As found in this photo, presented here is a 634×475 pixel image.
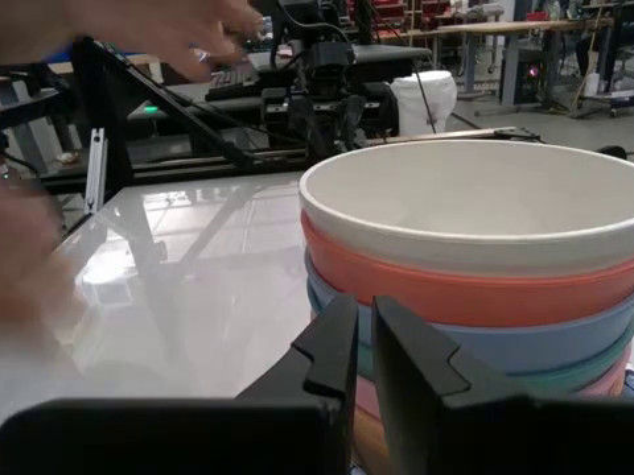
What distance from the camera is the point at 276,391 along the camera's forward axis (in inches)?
2.37

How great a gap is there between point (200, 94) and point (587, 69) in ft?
16.781

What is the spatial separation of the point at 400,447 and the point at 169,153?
0.948 meters

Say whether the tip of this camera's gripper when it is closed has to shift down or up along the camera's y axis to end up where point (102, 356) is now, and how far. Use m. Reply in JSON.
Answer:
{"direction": "down", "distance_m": 0.086}

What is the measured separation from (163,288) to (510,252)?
412 millimetres

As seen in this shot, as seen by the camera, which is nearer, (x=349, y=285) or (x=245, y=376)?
(x=349, y=285)

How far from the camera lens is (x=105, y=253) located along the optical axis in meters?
0.562

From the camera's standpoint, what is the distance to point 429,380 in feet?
0.212

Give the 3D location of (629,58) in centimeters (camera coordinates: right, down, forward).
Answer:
(354.1, -202.9, 482.0)

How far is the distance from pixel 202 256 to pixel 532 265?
0.445 metres

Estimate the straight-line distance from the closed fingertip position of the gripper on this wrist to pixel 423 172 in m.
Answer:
0.171

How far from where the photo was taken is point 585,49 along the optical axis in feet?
16.167

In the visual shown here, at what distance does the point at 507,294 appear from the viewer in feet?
0.477

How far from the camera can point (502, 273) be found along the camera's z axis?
14.5cm

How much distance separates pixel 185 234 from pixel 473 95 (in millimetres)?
6002

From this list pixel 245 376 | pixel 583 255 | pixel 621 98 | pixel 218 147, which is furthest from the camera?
pixel 621 98

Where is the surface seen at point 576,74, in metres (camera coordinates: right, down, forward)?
(3.097, -1.946, 5.084)

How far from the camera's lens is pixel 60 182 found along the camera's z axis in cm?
77.5

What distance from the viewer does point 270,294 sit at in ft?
1.462

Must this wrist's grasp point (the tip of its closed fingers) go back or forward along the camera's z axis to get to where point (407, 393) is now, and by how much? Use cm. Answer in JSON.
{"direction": "back", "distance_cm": 3.4}

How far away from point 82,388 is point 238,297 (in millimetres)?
161

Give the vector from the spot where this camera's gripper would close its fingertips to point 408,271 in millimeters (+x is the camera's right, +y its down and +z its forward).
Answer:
(21, -8, 44)

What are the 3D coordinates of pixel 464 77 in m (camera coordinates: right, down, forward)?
(2.001, -2.179, 5.827)

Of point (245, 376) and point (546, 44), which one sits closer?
point (245, 376)

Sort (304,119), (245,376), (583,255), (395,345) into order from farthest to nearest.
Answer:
(304,119) → (245,376) → (583,255) → (395,345)

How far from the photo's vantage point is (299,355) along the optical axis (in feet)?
0.236
